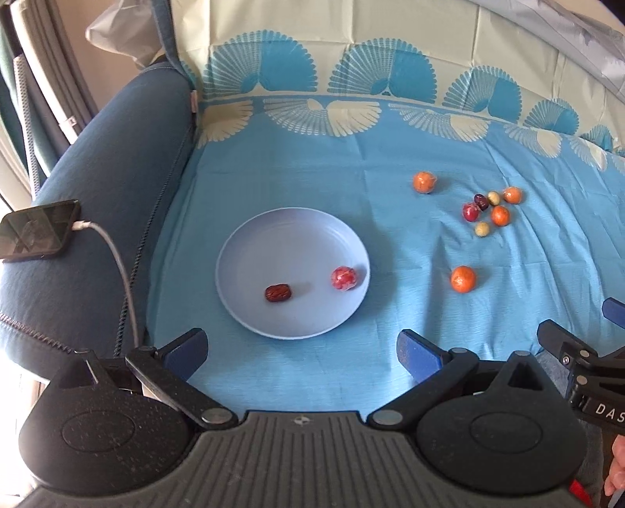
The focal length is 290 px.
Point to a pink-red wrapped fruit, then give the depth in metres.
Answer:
[344,278], 0.345 metres

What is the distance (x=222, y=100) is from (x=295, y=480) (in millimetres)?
690

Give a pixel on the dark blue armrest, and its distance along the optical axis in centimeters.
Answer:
(113, 156), 33.4 centimeters

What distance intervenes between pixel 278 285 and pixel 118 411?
0.300 m

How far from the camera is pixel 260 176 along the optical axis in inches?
19.10

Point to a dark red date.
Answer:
(278, 292)

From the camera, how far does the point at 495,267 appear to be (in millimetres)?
374

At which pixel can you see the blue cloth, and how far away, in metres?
(297,176), 0.485 metres

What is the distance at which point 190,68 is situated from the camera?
507 mm

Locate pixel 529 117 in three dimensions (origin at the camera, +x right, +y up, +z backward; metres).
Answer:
(0.655, 0.420, -0.577)

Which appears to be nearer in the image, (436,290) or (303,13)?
(436,290)

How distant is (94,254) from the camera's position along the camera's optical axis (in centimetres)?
26.5

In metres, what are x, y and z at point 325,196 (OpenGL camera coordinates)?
(0.034, 0.103, -0.459)

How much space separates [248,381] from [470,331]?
0.929 feet

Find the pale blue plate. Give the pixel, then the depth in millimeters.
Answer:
[250, 250], 391 millimeters

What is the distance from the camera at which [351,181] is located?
477 mm

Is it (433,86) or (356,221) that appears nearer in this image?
(356,221)

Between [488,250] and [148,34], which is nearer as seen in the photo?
[488,250]

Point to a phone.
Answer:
(39, 229)

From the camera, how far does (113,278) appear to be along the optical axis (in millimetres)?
288

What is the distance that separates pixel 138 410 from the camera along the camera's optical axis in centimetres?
5.5

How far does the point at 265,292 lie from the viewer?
1.147 ft

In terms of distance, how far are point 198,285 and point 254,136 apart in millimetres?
350
